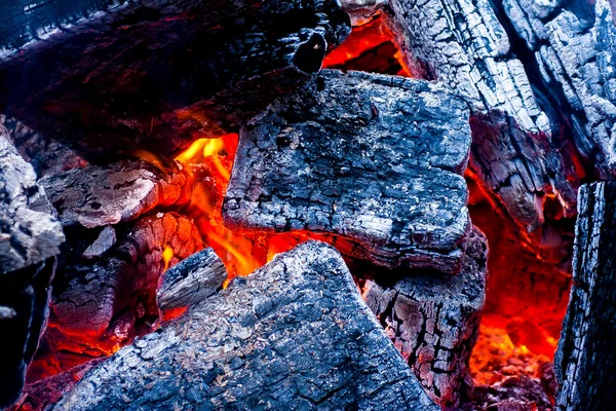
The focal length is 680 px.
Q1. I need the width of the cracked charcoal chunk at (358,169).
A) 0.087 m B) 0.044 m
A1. A)

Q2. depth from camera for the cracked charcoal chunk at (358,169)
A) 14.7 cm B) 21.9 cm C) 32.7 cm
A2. C)

